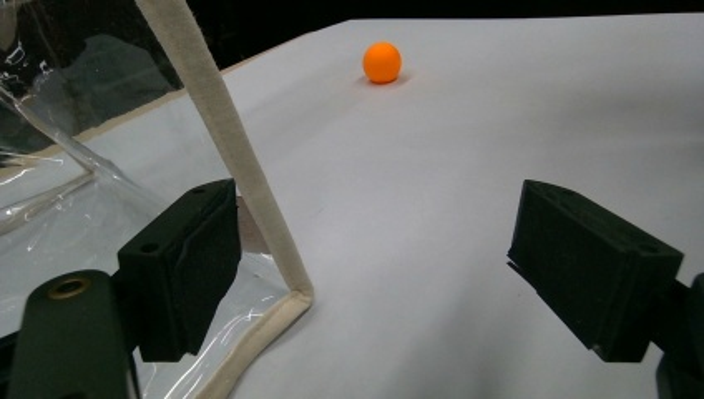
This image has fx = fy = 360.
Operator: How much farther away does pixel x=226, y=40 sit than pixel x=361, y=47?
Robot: Pixel x=226, y=40 is 927 mm farther back.
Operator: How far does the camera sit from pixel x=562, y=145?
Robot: The depth is 251 mm.
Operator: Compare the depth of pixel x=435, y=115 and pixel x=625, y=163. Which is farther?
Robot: Farther: pixel x=435, y=115
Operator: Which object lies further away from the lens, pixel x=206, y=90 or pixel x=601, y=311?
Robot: Pixel x=206, y=90 is the farther one.
